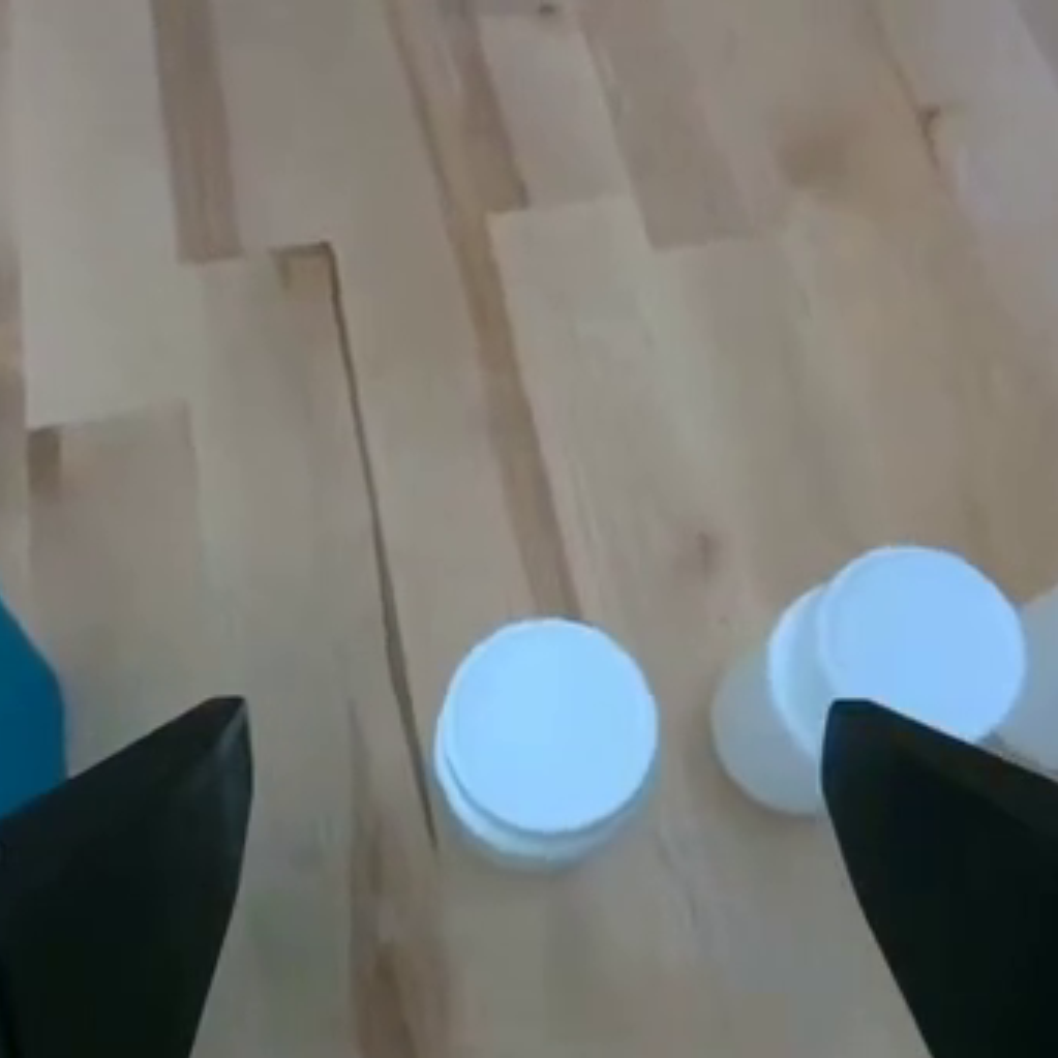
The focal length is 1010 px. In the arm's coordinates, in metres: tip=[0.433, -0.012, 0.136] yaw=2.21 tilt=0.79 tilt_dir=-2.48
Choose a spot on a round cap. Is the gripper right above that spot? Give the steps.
Round cap: pixel (550, 708)
Where the gripper would land: (527, 850)
Offset right in the image ~ 0.004 m
Offset up in the image ~ 0.022 m
Image right, in the arm's axes = (cos(yaw), sin(yaw)) = (cos(2.21), sin(2.21)) = (-0.597, 0.803)
Image up, in the arm's axes = (-sin(yaw), cos(yaw)) = (-0.803, -0.597)
Move = offset right * image right + offset up * image up = 0.004 * (-0.597, 0.803) + 0.022 * (-0.803, -0.597) = (-0.020, -0.010) m
New position = tip + move = (0.433, -0.012) + (-0.020, -0.010) = (0.413, -0.022) m
Distance to move = sqrt((-0.020)**2 + (-0.010)**2) = 0.022 m
Lined up (within 0.02 m)? 0.022 >= 0.02, so no
